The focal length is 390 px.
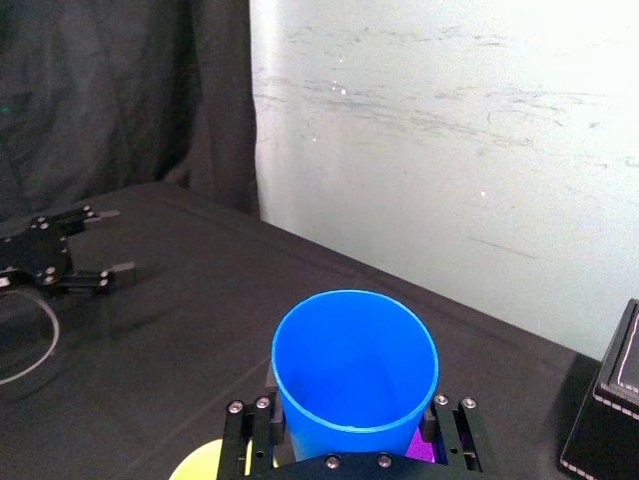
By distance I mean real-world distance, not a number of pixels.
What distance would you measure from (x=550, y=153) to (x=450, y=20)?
260 millimetres

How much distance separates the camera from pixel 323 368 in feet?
0.591

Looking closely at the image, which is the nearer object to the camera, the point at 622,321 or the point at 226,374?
the point at 622,321

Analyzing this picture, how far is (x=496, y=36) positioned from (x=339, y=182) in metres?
0.423

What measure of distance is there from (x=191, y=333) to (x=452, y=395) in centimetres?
28.3

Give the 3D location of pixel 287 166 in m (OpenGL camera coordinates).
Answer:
(-0.092, 0.203, -1.004)

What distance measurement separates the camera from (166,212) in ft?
2.380

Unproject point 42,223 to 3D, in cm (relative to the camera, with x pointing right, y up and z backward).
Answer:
(-27.2, 2.2, -37.7)

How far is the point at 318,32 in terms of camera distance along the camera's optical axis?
2.590 feet

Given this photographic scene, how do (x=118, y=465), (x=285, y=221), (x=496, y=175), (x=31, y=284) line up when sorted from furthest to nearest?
(x=285, y=221), (x=496, y=175), (x=31, y=284), (x=118, y=465)

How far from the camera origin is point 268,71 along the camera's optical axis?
0.924 m

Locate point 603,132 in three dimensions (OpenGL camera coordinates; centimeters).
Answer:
(38.4, 15.6, -53.4)

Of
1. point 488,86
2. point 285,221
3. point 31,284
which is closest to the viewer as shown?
point 31,284

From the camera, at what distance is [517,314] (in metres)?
0.721

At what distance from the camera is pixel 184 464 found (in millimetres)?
224

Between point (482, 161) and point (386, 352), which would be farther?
point (482, 161)

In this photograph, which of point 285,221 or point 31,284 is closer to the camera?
point 31,284

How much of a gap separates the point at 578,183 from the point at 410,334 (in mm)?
553

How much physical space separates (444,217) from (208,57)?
0.573m

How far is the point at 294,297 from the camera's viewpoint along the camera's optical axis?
499mm

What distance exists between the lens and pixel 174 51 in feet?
2.522

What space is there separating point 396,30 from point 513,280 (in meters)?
0.486

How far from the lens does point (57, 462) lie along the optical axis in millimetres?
312
